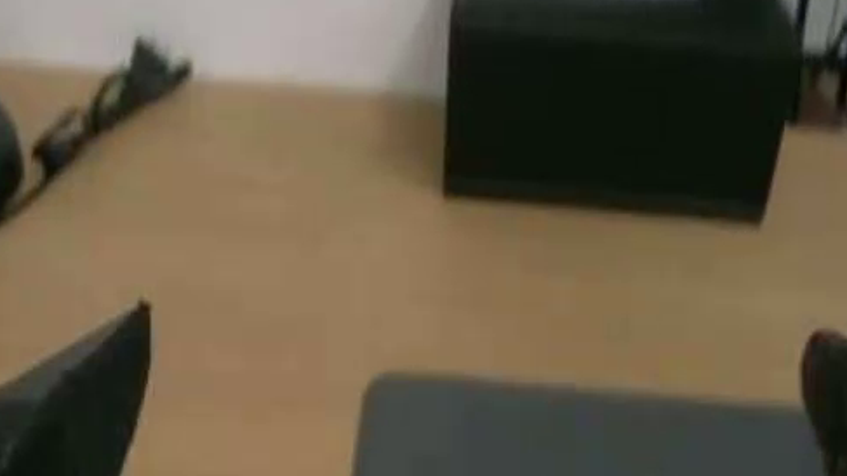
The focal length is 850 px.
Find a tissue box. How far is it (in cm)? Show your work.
Location: (626, 101)
Endpoints: (449, 61), (795, 92)
Size in pixels = √((795 − 449)² + (92 − 61)²) = 347 px
Physical size ≈ 20.1 cm
Distance from the camera = focal length × physical size ÷ size in pixels = 850 × 20.1 ÷ 347 = 49.2 cm
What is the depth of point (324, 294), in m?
0.473
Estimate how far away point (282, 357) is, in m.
0.436
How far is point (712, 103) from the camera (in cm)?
49.3
